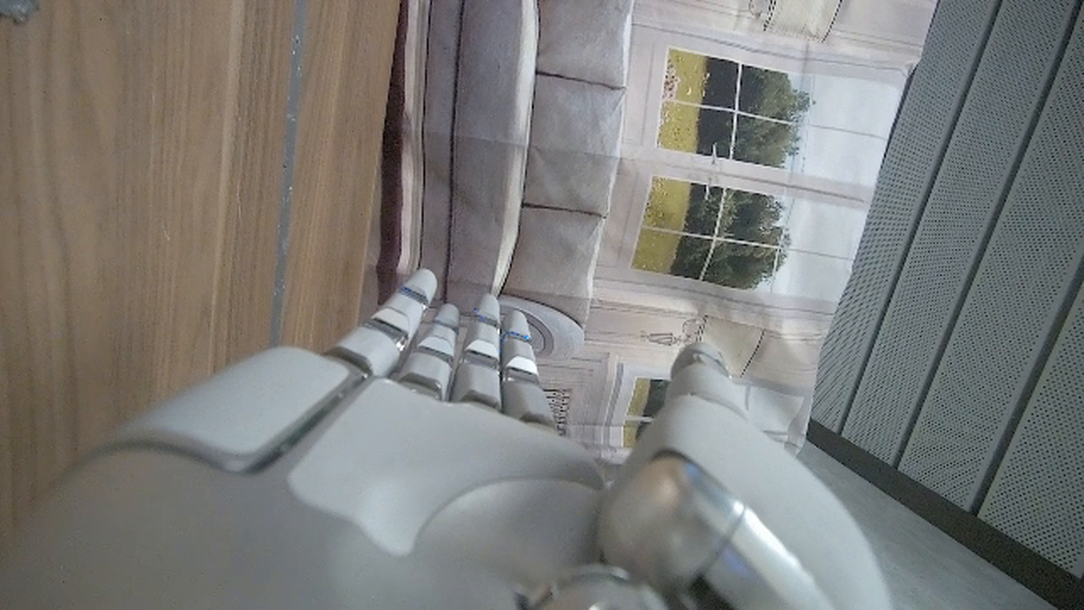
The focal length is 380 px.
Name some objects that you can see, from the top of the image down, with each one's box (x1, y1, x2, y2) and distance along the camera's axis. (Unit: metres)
- grey perforated panel: [813, 0, 999, 432]; 1.193 m
- grey perforated panel: [843, 0, 1076, 463]; 1.187 m
- grey perforated panel: [544, 388, 572, 435]; 0.718 m

